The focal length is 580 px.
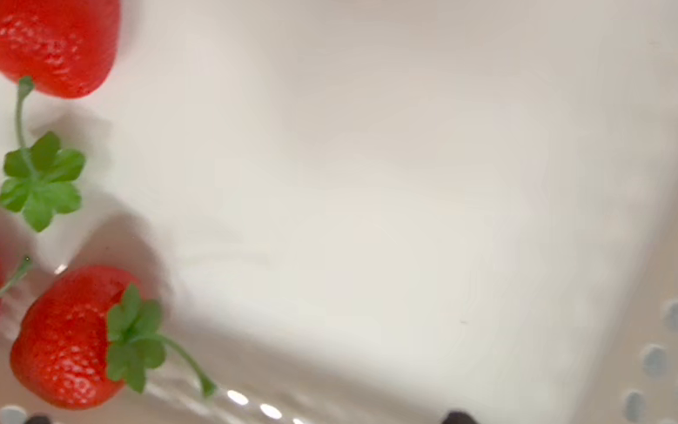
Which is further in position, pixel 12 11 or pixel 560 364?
pixel 560 364

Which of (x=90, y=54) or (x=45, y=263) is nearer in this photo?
(x=90, y=54)

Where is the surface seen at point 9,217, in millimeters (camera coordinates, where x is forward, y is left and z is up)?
(187, 112, -2)

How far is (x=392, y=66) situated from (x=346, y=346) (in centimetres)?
9.1

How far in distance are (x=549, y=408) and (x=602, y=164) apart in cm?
8.1

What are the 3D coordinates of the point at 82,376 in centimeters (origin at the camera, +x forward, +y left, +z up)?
(16.9, 7.5, -4.4)

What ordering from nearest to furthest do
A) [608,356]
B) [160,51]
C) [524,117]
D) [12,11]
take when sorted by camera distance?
[12,11]
[160,51]
[524,117]
[608,356]

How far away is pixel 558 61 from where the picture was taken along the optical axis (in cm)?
20.0

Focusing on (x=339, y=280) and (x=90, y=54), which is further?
(x=339, y=280)

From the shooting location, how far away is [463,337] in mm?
217

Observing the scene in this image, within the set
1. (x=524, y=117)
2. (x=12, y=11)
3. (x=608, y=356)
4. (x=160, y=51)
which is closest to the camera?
(x=12, y=11)

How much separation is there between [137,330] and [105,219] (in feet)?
0.123

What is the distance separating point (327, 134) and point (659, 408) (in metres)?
0.121

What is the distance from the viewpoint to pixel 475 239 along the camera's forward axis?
0.688 feet

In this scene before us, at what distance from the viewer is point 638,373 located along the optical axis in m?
0.206

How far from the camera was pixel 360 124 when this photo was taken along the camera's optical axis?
0.196 meters

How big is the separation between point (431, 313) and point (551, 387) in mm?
49

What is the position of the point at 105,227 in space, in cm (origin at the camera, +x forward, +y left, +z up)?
(19.2, 8.0, -0.5)

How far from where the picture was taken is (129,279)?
0.608 ft

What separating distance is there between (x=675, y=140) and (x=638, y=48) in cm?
3.2

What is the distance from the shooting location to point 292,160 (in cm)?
19.5

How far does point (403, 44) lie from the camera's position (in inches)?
7.54

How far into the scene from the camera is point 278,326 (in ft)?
0.682
